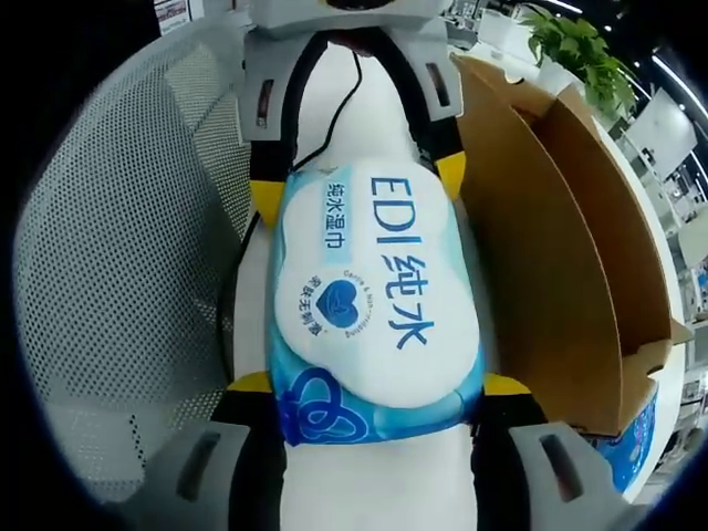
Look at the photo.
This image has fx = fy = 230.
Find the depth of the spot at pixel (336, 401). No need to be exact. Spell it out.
sixty-eight millimetres
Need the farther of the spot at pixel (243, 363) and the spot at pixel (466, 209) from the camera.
the spot at pixel (466, 209)
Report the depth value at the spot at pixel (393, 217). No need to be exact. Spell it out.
ninety millimetres
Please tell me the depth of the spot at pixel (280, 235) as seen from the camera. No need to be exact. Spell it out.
eighty-seven millimetres
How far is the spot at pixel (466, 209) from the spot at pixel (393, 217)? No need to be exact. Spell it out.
one hundred nine millimetres
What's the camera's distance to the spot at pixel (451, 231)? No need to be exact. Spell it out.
ninety-two millimetres
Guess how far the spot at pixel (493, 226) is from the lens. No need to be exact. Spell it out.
one hundred thirty-six millimetres
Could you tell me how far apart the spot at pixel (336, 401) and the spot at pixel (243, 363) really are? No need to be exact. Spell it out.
eighty-five millimetres
